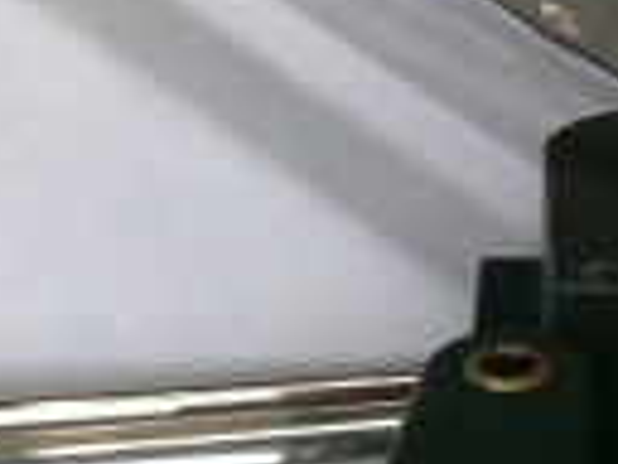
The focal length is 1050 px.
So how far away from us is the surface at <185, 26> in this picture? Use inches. 4.8 in
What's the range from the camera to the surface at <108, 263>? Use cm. 11.7 cm
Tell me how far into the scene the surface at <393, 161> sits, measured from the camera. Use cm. 11.5 cm
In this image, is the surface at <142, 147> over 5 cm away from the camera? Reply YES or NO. YES
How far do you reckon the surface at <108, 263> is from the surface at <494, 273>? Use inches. 1.9 in
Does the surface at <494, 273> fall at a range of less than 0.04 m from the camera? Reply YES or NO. NO
